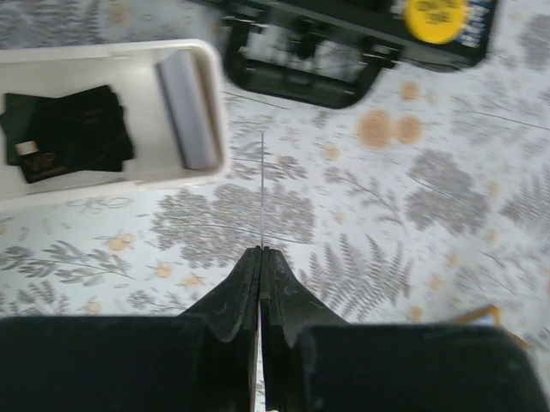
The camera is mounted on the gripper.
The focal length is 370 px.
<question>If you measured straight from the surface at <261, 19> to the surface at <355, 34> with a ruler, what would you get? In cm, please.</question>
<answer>Close to 8.0 centimetres.</answer>
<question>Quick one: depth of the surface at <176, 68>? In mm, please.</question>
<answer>It's 270 millimetres away.</answer>
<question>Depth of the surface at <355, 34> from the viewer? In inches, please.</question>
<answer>That's 11.9 inches.</answer>
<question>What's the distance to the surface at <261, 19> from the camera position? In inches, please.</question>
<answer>About 10.9 inches.</answer>
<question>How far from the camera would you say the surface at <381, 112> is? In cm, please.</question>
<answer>37.3 centimetres.</answer>
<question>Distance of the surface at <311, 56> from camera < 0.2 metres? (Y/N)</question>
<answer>N.</answer>
